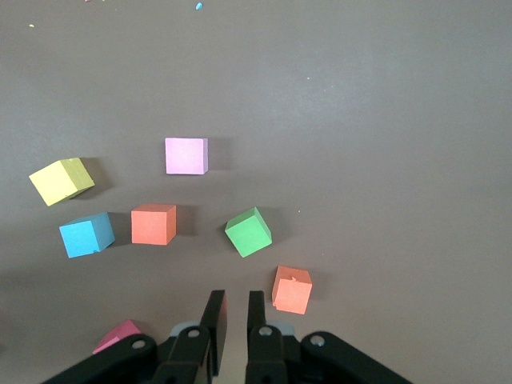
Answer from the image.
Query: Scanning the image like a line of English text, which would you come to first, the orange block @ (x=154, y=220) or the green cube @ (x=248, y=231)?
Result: The orange block.
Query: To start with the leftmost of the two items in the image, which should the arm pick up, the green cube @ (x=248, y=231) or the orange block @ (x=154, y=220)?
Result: The orange block.
